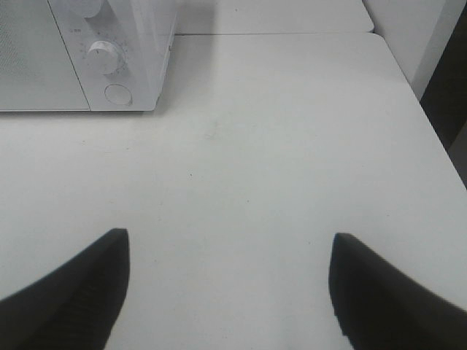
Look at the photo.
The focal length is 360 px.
The round button — depth? Reply in plain English.
The round button is at a depth of 49.3cm.
What gripper opening do I need for the round button? Reply in plain English.
The estimated width of the round button is 3.4cm.
